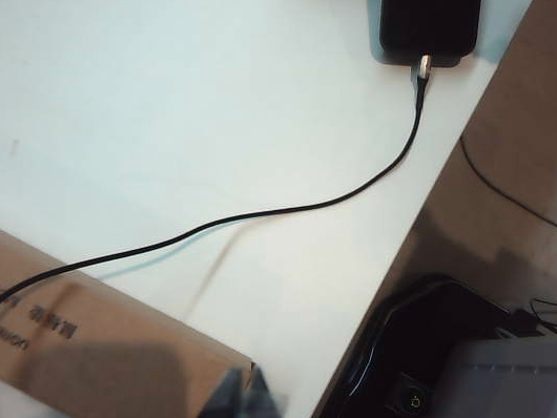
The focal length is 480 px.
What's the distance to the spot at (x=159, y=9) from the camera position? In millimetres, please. 402 mm
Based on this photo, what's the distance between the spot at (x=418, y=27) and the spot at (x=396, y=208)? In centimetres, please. 14.9 cm
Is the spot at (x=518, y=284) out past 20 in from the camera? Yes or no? yes
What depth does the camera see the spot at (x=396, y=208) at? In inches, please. 14.9 in
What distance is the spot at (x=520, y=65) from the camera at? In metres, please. 1.217 m
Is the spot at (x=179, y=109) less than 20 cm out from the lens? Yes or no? no
